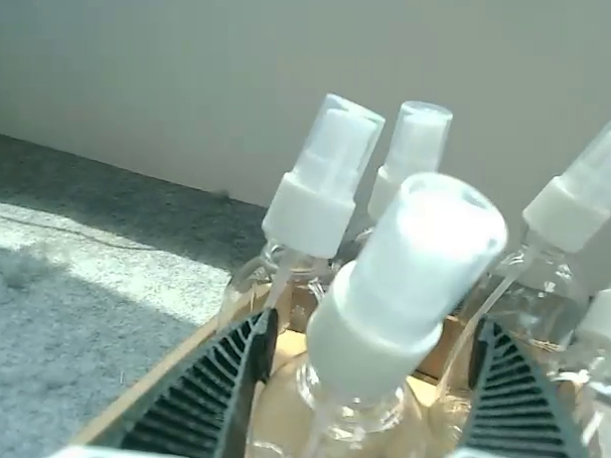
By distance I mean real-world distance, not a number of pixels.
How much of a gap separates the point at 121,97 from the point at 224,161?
111 millimetres

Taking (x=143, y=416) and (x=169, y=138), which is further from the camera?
(x=169, y=138)

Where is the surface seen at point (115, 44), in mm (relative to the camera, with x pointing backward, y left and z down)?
(-393, 161, -156)

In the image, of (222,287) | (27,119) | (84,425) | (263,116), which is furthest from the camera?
(27,119)

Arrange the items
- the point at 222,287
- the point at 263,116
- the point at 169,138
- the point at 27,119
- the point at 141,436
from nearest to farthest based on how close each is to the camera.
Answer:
the point at 141,436, the point at 222,287, the point at 263,116, the point at 169,138, the point at 27,119

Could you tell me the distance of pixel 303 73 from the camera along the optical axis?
341 mm

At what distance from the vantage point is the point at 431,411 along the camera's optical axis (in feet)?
0.698

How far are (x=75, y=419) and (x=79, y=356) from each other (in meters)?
0.039

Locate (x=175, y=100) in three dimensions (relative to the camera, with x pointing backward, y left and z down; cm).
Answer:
(-39.2, 11.0, -11.0)

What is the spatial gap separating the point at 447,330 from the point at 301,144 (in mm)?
199

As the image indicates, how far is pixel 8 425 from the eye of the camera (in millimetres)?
189

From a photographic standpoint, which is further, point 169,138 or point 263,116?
point 169,138

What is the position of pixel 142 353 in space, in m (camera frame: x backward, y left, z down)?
(-0.232, 0.082, 0.063)

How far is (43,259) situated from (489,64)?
312 mm

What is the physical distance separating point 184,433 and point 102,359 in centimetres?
16.5

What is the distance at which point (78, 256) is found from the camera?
0.302m

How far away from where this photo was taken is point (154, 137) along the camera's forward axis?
416 millimetres

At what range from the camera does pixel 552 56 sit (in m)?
0.276

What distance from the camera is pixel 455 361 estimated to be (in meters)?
0.195

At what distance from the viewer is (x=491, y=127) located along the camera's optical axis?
1.004 feet

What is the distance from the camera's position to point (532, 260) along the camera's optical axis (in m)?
0.160

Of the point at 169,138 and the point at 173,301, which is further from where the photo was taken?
the point at 169,138
